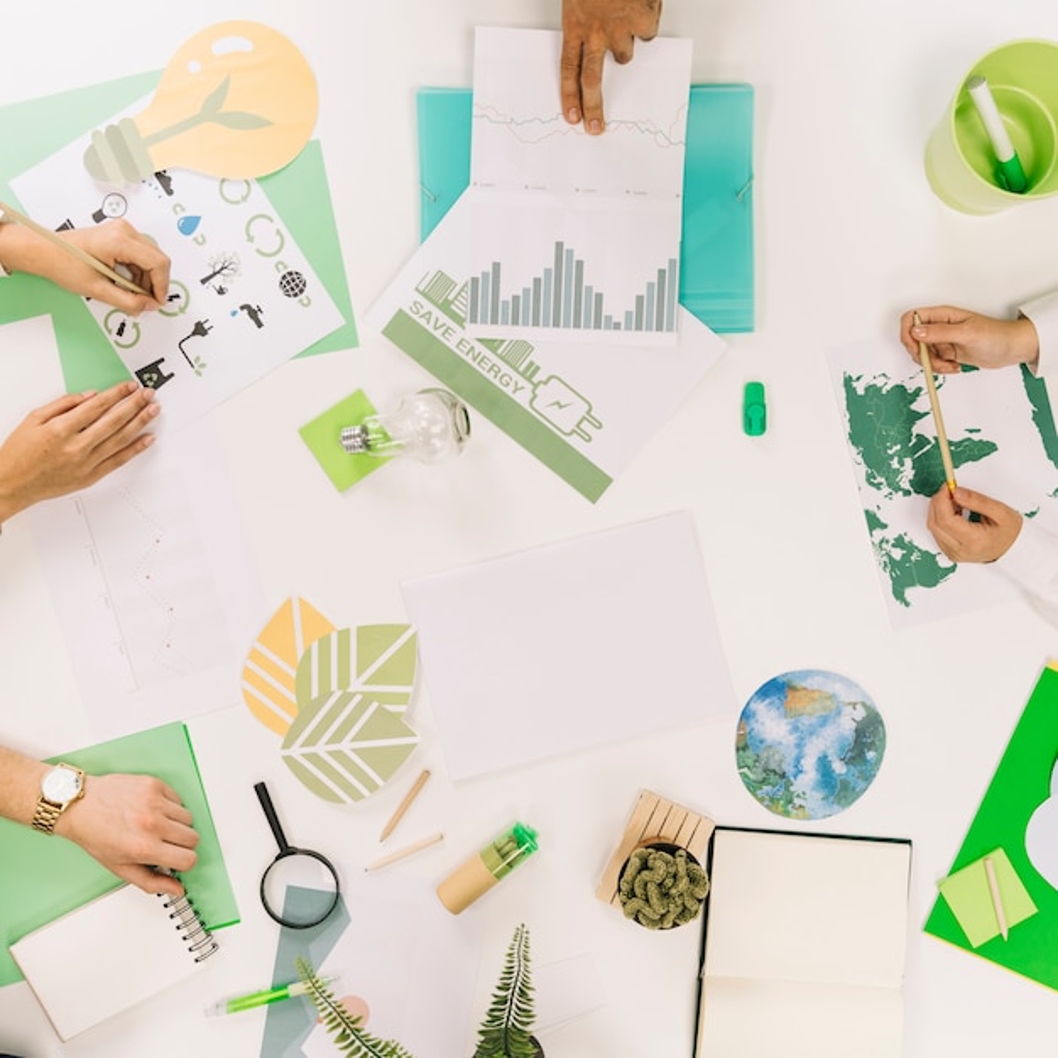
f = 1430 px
### Does a 0.08 m opening suffice to grasp the white paper with bar chart at (x=577, y=193) across its width?
No.

### Roughly how long would you say the green folder at (x=700, y=193) is in metres? A rough figure will do. Leave out the unit.
0.3

### Before I go further, how long is the blank white paper at (x=568, y=648) in metres? A rough figure will do. Leave out the unit.
0.3

### How long is the spiral notebook at (x=112, y=955) in reality in metres? A rough figure will do. Leave out the unit.
0.2

### the depth at the light bulb cutout at (x=217, y=110) in metres? A rough figure will do. Leave out the unit.
1.4

